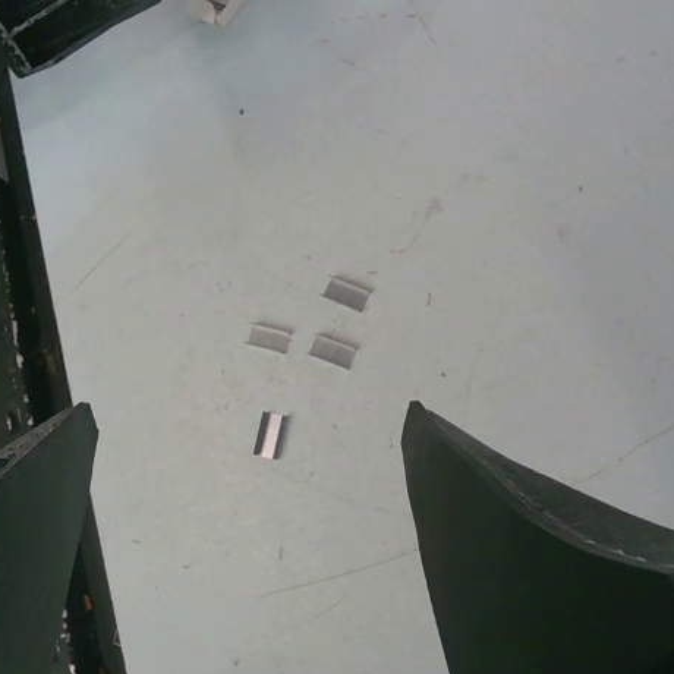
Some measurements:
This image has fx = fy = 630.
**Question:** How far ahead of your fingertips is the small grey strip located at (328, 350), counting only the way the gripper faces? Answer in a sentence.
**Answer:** For the fingertips to be even with the small grey strip located at (328, 350), the arm must advance 15 cm.

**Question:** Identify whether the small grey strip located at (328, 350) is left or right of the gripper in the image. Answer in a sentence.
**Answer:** Relative to the end effector, the small grey strip located at (328, 350) falls on the right.

